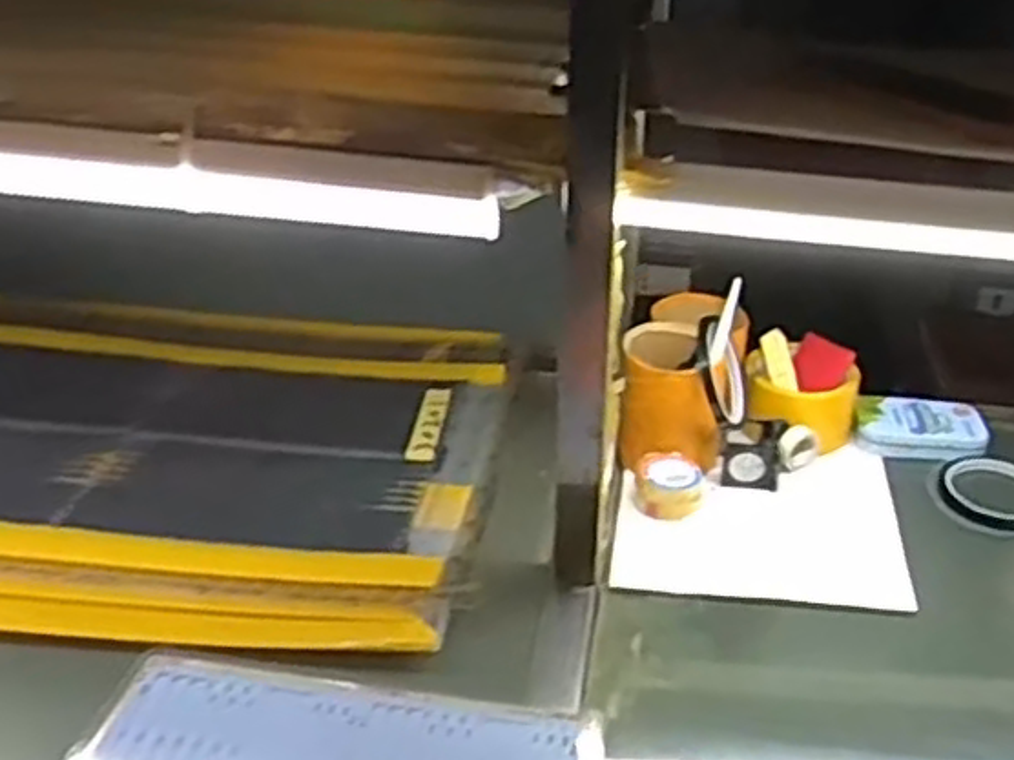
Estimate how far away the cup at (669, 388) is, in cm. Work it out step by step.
Edge pixels: (639, 324), (639, 471)
Real span ≈ 11.7 cm
Span in the image = 471 − 324 = 147 px
Focal length ≈ 1110 px
Distance from the camera = focal length × real span ÷ span in the image = 1110 × 11.7 ÷ 147 = 88.3 cm
